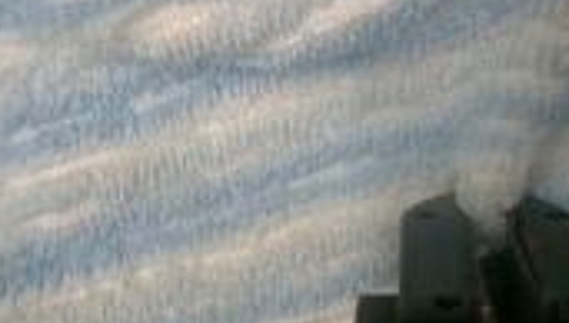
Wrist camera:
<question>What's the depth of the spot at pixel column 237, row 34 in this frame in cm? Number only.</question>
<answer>10.1</answer>
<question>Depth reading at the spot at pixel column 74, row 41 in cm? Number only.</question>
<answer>10.4</answer>
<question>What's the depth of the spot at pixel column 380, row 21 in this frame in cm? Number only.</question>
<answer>10.0</answer>
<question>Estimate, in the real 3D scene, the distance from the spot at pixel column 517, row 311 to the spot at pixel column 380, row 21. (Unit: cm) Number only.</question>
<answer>4.3</answer>
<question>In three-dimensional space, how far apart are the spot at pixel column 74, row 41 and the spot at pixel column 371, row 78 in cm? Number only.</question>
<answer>4.0</answer>
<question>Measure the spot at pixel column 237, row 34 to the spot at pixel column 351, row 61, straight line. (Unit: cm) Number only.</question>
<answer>1.5</answer>
